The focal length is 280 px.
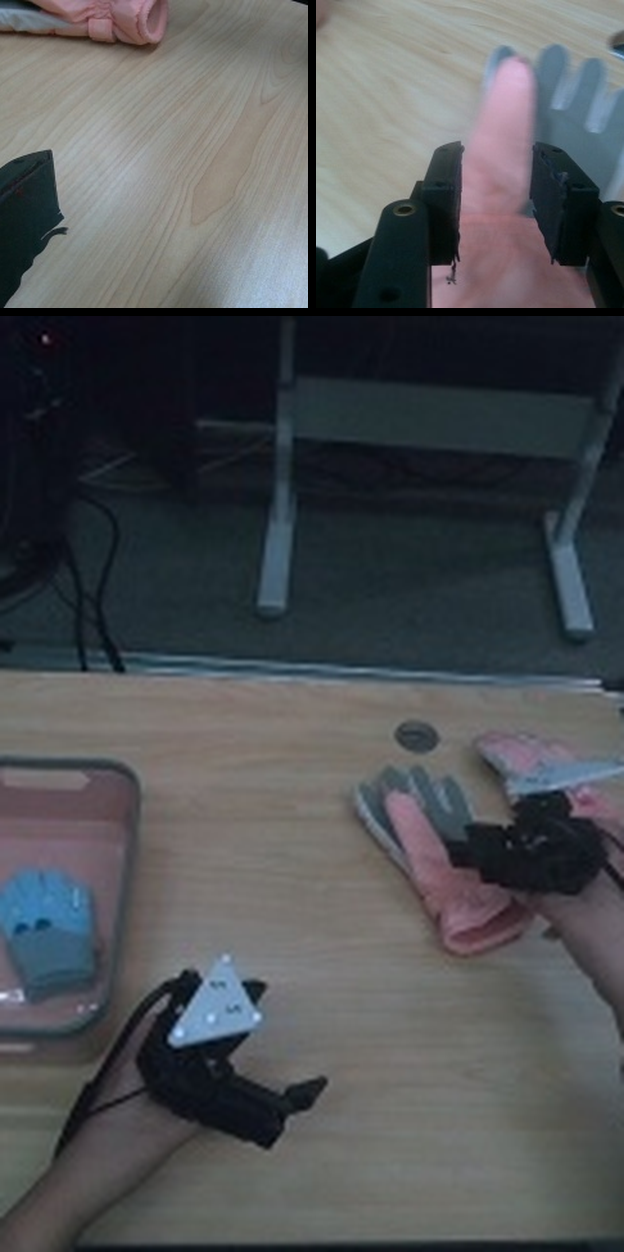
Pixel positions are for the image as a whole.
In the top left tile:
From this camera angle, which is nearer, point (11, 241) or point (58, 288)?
point (11, 241)

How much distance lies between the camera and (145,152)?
7.36 inches

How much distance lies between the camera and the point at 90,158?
18.0 cm

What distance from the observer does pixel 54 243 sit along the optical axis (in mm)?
144

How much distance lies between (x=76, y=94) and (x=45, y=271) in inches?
5.24

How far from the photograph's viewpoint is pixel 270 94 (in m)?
0.24

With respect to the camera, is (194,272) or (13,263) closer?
(13,263)

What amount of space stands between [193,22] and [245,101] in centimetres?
13.7

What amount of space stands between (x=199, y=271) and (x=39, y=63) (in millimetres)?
209

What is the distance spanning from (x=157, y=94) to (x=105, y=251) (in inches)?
5.16

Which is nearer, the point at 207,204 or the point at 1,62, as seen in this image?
the point at 207,204

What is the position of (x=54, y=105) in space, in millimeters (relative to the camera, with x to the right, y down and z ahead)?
(-74, -36, 209)

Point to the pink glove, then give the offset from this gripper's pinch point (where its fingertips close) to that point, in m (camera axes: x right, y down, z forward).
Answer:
[127, 19], offset (-0.035, -0.120, 0.120)

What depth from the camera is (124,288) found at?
13.3cm

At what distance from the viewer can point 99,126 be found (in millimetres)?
199

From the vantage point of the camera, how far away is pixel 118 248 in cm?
14.5

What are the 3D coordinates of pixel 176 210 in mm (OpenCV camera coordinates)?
(13, 33, 161)

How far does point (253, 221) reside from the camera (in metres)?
0.16
